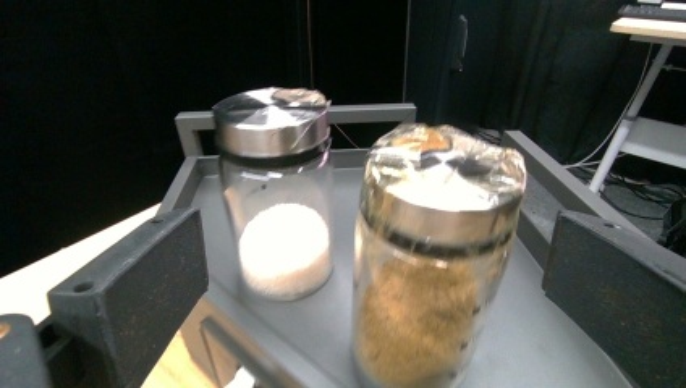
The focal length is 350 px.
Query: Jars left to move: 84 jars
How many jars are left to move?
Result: There are 84 jars left to move.
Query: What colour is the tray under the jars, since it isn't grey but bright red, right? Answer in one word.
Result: Grey
Query: Which one is closer up, point x=322, y=81 or point x=232, y=207? Reply in plain English.
Result: That's point x=232, y=207.
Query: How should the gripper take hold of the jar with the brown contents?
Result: Close the jaws gently around the sides of the jar and keep it upright as it is lifted.
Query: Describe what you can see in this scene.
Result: Two clear jars with shiny metal lids stand on a grey tray, one with white contents and one with brown contents. Dark gripper jaws show at the left and right edges. Behind the tray is a dark backdrop, with part of a light-coloured table at the upper right.
